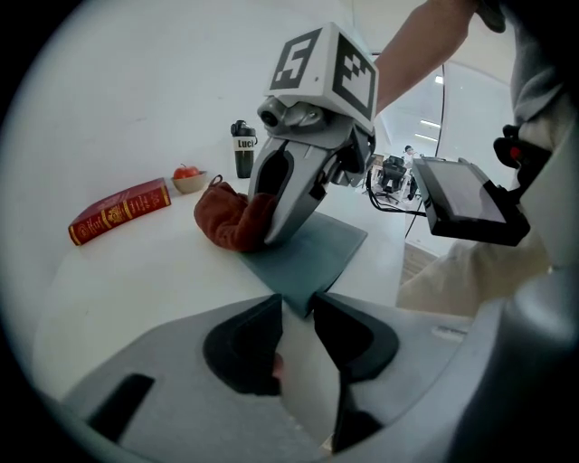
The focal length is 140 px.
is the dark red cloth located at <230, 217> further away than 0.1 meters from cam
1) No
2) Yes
2)
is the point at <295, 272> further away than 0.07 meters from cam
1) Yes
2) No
1)
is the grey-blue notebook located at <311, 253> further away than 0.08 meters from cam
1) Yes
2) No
1)
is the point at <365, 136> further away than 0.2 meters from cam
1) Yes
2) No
2)
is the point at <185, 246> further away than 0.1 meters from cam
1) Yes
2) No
1)
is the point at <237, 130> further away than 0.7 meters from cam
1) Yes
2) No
2)
